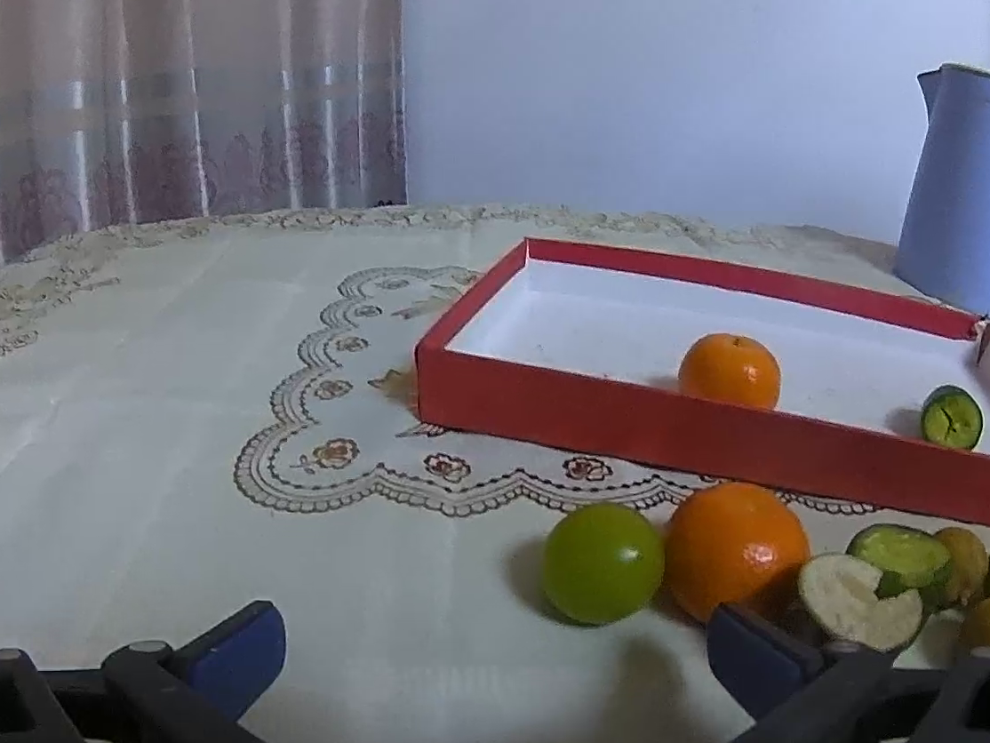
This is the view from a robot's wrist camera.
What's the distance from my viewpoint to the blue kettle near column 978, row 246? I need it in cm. About 46.2 centimetres.
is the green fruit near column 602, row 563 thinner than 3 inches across yes
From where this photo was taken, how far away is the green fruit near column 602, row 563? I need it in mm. It's 168 millimetres away.
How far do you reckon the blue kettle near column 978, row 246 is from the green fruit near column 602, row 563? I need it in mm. Estimated: 537 millimetres.
